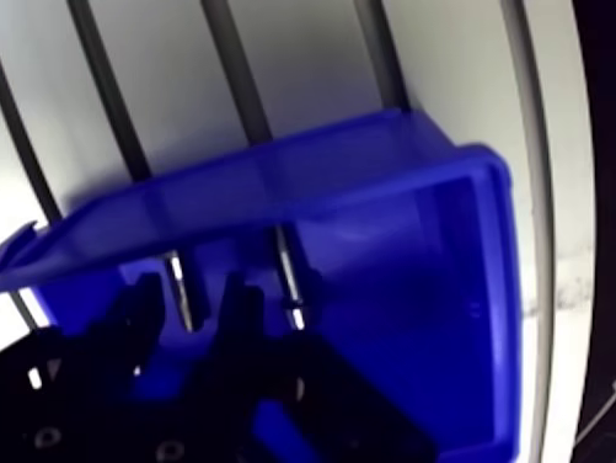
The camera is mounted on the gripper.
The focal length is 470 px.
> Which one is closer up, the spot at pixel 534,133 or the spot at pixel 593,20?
spot at pixel 534,133
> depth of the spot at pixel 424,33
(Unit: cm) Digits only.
15
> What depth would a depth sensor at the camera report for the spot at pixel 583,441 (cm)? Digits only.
153
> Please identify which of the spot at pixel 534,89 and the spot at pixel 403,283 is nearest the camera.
spot at pixel 534,89
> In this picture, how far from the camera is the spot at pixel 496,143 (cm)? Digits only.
16
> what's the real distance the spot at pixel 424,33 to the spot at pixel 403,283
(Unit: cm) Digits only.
9
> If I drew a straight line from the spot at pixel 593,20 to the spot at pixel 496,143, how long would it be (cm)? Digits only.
104
